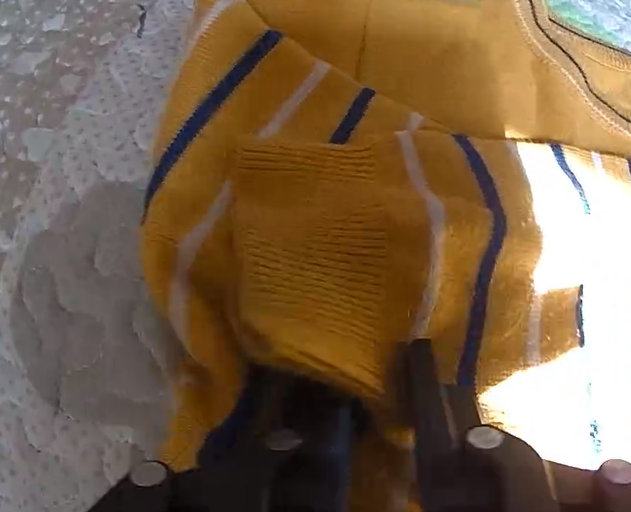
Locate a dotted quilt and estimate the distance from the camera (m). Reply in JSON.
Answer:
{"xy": [28, 257], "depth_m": 0.128}

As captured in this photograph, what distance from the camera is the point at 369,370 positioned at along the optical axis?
9.9 cm

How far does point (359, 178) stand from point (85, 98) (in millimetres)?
117

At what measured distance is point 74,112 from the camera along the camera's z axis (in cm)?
14.6

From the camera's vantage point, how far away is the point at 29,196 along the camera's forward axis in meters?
0.13

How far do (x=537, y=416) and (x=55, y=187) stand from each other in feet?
0.58

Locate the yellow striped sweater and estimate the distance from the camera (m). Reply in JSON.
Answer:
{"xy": [565, 99], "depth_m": 0.170}

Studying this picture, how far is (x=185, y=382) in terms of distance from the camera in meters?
0.12

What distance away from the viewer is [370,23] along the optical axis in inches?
6.30

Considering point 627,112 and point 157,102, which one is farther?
point 627,112

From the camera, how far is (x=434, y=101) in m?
0.16

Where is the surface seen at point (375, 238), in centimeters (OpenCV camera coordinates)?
(1.5, -0.4, 10.6)

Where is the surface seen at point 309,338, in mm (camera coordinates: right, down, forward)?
(-2, 19, 100)

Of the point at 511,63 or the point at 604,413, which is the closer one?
the point at 604,413

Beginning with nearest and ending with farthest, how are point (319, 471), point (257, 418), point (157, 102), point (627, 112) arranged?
point (319, 471) < point (257, 418) < point (157, 102) < point (627, 112)

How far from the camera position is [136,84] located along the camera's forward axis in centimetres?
15.4

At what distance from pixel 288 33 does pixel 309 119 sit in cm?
4.2

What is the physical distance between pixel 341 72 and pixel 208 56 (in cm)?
4.7

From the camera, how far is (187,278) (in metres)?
0.12
